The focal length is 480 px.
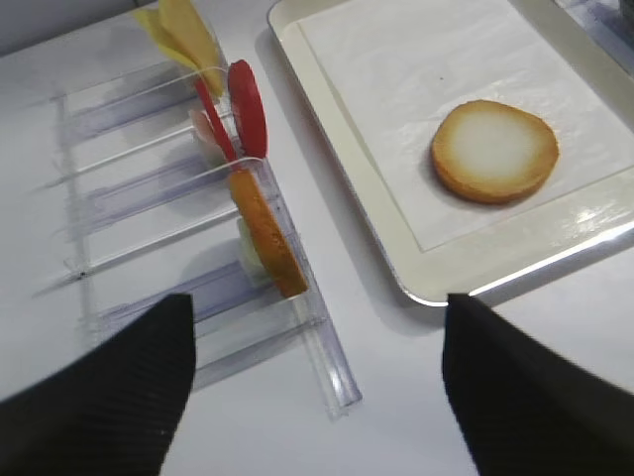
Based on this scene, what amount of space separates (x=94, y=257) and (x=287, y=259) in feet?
0.68

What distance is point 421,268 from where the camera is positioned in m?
0.38

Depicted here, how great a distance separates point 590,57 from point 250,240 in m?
0.35

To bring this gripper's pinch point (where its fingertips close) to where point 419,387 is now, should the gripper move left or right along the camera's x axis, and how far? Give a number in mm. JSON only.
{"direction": "right", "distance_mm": 69}

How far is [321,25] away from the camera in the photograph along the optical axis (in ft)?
1.71

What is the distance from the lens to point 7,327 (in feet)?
1.30

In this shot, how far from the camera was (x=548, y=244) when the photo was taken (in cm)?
37.2

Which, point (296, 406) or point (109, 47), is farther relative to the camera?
point (109, 47)

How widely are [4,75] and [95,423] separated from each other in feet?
1.99

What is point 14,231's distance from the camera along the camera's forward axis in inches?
17.46

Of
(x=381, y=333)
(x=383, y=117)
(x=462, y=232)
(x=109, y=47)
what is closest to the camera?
(x=381, y=333)

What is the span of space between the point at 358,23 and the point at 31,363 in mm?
434

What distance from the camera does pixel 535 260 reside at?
0.37m

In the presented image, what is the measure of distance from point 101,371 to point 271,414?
28.2 centimetres

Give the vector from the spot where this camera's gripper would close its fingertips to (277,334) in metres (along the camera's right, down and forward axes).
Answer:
(-0.032, 0.062, 0.245)

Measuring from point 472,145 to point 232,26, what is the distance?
0.30 m

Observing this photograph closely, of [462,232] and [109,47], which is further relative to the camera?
[109,47]

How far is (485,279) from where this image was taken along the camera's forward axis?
0.36 metres

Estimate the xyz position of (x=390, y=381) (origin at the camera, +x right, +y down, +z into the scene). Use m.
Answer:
(0.051, 0.116, 0.340)

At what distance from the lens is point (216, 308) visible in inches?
15.02

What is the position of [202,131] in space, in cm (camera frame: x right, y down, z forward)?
(-9.6, -7.0, 40.4)

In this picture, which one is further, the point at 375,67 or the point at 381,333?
the point at 375,67

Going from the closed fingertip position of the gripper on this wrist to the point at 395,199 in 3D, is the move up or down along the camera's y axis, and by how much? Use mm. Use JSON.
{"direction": "up", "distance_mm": 41}

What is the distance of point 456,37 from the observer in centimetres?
48.6

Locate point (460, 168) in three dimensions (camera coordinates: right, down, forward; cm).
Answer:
(11.5, -3.8, 39.4)

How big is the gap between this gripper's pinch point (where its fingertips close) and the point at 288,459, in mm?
243

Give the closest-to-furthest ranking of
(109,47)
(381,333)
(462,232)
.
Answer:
(381,333) < (462,232) < (109,47)
